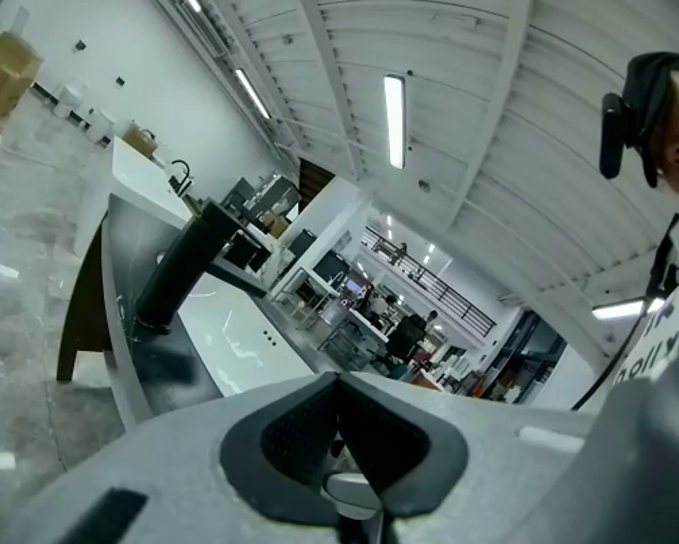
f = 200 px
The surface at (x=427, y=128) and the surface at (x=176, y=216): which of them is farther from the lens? surface at (x=427, y=128)
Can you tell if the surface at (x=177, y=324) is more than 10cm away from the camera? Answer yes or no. Yes
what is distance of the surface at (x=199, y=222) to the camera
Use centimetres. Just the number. 20
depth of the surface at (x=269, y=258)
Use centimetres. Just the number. 314
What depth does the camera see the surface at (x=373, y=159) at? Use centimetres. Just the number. 320
